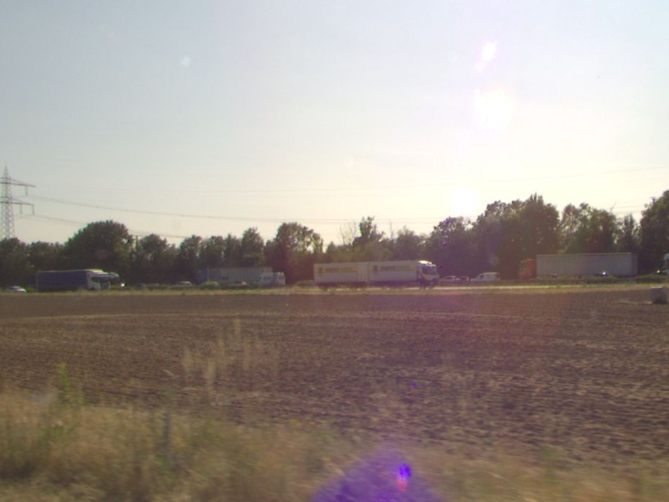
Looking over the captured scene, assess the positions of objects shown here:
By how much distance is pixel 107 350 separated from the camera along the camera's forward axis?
20.1 metres

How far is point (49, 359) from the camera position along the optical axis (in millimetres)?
18278

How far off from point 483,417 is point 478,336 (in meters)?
10.1

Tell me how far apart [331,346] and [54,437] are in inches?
486

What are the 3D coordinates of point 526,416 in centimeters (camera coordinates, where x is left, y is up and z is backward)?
(-254, -211, -979)

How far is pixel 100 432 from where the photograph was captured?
7.32 metres

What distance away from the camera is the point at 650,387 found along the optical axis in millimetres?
11374

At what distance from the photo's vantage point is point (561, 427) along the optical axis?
29.3 ft

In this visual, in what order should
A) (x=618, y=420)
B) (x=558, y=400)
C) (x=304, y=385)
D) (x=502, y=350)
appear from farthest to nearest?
(x=502, y=350)
(x=304, y=385)
(x=558, y=400)
(x=618, y=420)

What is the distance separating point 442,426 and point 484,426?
0.52 metres

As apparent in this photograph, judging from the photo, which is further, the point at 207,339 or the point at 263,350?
the point at 207,339

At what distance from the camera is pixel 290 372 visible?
14753 mm

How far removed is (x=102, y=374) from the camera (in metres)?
15.9

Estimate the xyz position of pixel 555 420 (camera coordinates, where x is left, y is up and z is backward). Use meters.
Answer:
(-2.78, -2.06, -9.29)

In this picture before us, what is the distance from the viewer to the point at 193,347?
65.7ft

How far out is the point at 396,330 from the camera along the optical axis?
74.6 feet

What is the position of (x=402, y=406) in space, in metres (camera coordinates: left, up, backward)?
(-0.98, -2.14, -10.76)

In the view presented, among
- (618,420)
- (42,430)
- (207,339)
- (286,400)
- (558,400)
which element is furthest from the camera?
(207,339)

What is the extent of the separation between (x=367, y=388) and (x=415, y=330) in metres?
10.4

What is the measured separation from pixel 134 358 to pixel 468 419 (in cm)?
1060

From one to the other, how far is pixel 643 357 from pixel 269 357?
27.1 feet

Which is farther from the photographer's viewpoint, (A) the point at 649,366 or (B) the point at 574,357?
(B) the point at 574,357

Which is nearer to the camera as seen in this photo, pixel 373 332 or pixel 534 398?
pixel 534 398
